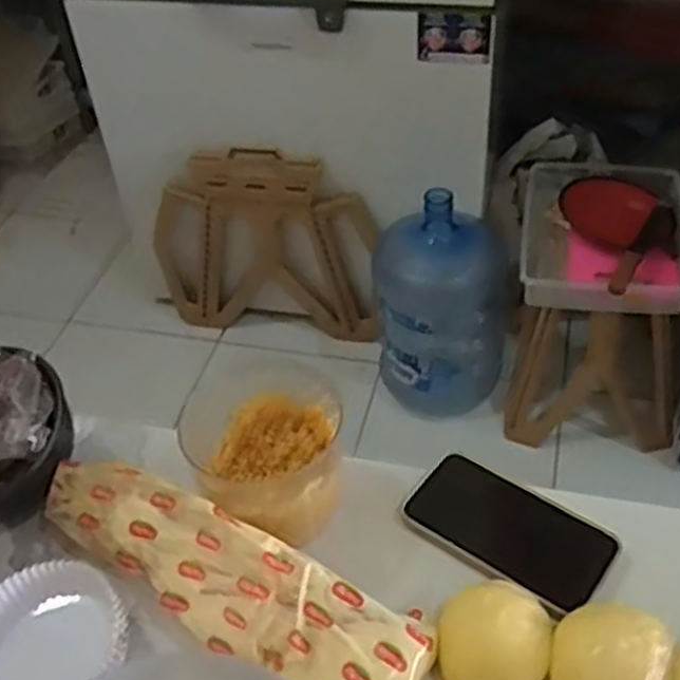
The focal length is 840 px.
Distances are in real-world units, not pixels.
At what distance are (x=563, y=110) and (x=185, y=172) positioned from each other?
1049mm

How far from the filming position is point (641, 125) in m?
2.111

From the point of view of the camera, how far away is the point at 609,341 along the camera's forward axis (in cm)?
163.8

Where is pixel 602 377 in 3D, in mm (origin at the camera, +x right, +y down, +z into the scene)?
(527, 75, 1676)

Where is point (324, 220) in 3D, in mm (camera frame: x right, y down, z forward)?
(-33, -256, 1777)

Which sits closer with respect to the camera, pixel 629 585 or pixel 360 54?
pixel 629 585

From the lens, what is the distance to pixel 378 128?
161.0cm

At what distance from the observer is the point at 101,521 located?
2.017 feet

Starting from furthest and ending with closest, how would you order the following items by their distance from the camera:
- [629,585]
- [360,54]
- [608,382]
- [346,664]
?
[608,382]
[360,54]
[629,585]
[346,664]

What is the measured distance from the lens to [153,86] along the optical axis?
67.02 inches

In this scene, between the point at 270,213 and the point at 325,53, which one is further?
the point at 270,213

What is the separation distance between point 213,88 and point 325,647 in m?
1.346

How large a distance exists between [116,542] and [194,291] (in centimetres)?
145.8

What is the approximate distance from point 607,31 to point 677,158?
364 millimetres

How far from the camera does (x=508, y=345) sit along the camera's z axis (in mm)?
1791

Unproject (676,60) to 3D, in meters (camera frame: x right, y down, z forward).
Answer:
(0.818, -0.679, 1.998)

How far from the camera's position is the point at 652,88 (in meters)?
2.060

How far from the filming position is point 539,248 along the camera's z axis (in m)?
1.608

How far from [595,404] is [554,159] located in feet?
2.039

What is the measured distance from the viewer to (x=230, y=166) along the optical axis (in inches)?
67.88

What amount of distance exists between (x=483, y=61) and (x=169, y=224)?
79.4 centimetres

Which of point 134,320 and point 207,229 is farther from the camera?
point 134,320

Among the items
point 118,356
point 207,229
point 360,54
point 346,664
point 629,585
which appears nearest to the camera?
point 346,664
